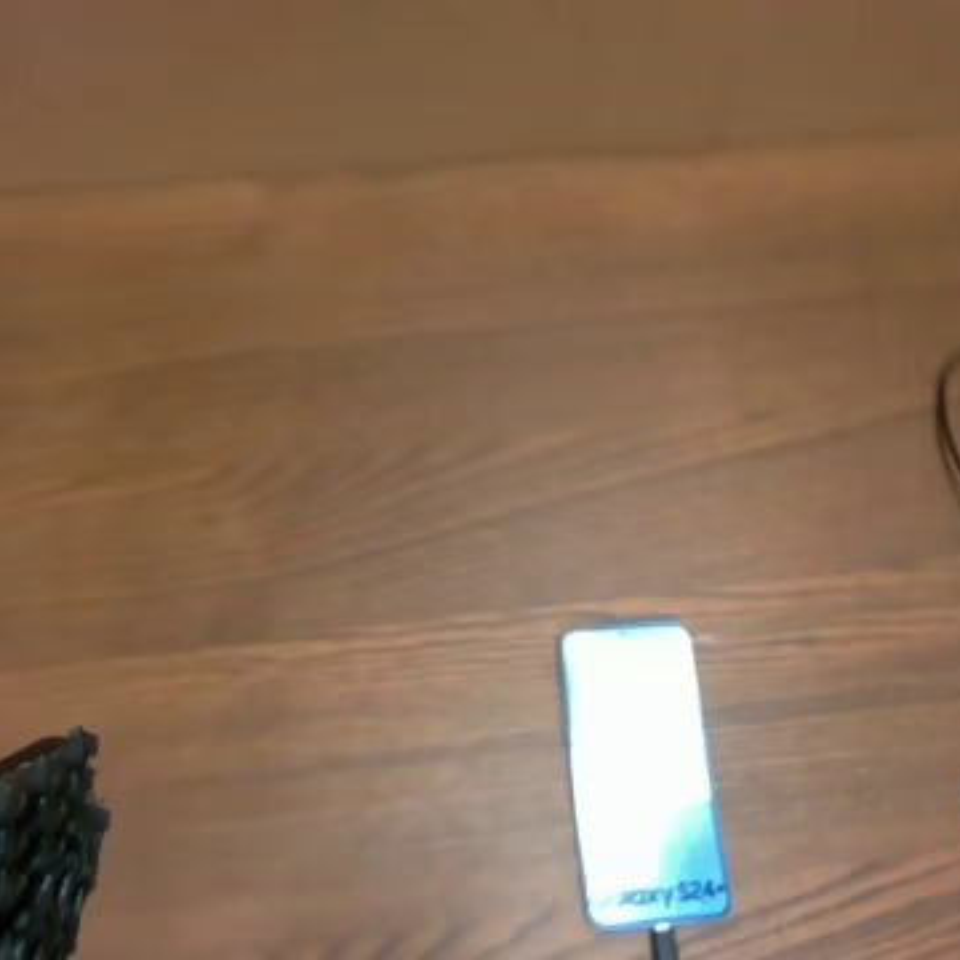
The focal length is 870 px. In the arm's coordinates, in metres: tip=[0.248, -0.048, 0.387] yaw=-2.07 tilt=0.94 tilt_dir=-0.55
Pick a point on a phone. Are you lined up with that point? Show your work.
Phone: at (654, 865)
Going straight down, the gripper lands at: (459, 899)
Offset right in the image: about 0.103 m
Offset up in the image: about 0.016 m
Image right, in the arm's axes = (cos(yaw), sin(yaw)) = (cos(-2.07), sin(-2.07)) = (-0.479, -0.878)
Image up, in the arm's axes = (-sin(yaw), cos(yaw)) = (0.878, -0.479)
Move = offset right * image right + offset up * image up = 0.103 * (-0.479, -0.878) + 0.016 * (0.878, -0.479) = (-0.035, -0.098) m
Target = tip + move = (0.248, -0.048) + (-0.035, -0.098) = (0.213, -0.146) m
Distance to move = sqrt((-0.035)^2 + (-0.098)^2) = 0.104 m
Lined up (within 0.02 m)? 0.104 >= 0.02, so no
